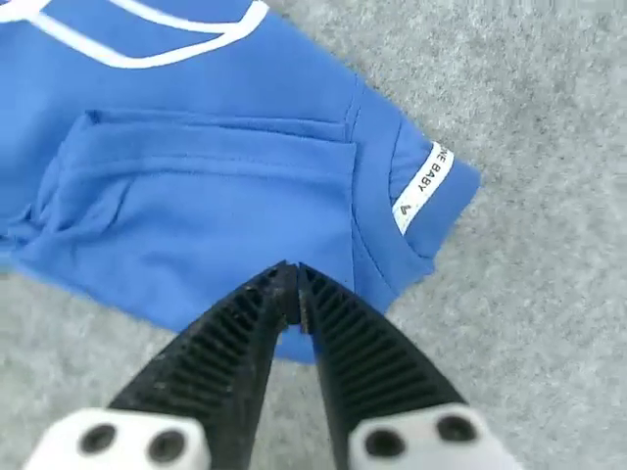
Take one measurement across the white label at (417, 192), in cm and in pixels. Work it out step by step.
True size ≈ 3.7 cm
Opposite edges: (397, 225), (446, 149)
Size in the image = √((446 − 397)² + (225 − 149)²) = 90 px
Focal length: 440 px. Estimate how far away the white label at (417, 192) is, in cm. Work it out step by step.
Distance from the camera = focal length × true size ÷ size in the image = 440 × 3.7 ÷ 90 = 18.1 cm
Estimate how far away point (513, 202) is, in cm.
22.4
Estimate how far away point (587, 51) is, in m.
0.214
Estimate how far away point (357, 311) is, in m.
0.110
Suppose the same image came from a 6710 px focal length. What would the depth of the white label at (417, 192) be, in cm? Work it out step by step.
Distance from the camera = focal length × true size ÷ size in the image = 6710 × 3.7 ÷ 90 = 275.9 cm
